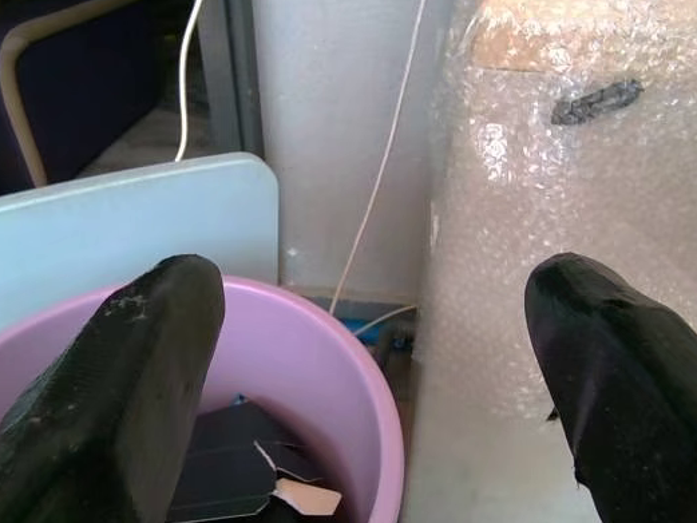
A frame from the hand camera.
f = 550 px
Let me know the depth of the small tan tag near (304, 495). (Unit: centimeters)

39.0 centimeters

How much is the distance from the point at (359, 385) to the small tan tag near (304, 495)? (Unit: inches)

3.7 inches

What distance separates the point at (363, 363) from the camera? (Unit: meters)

0.368 meters

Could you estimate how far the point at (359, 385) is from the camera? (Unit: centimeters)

37.0 centimeters

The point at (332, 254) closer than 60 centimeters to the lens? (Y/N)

N

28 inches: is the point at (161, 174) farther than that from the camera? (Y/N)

N

